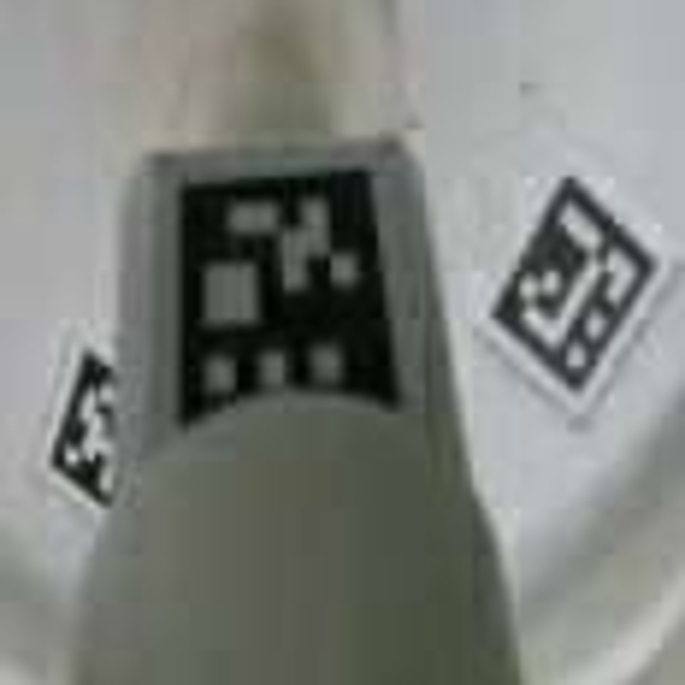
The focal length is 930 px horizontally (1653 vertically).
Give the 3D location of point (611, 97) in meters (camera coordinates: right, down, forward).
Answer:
(0.041, -0.021, 0.150)

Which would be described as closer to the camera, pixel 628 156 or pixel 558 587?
pixel 628 156

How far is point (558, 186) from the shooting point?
155 mm

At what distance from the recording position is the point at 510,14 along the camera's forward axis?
14.6 centimetres

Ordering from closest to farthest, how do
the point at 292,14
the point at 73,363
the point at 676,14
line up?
the point at 292,14 → the point at 676,14 → the point at 73,363

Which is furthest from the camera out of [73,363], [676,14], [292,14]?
[73,363]

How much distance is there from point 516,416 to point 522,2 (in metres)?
0.044

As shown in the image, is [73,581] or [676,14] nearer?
[676,14]

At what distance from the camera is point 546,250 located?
15.9 cm

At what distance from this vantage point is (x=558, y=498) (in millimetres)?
176

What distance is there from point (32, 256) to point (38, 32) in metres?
0.025

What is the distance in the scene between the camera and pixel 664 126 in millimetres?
151

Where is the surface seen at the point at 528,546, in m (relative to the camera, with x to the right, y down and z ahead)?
(0.035, 0.022, 0.181)

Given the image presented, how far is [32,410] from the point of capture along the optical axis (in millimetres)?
174

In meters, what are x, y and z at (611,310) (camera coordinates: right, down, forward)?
(0.045, -0.003, 0.162)

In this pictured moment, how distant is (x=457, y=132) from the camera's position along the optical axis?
153mm

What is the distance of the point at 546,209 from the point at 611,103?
1.3 cm

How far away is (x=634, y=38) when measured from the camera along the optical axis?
14.7 cm

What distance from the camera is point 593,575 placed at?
17.7cm

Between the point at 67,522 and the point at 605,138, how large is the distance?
0.108 meters

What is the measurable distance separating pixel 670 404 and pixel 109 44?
101 millimetres

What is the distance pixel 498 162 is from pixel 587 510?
1.75 inches

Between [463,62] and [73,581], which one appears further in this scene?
[73,581]
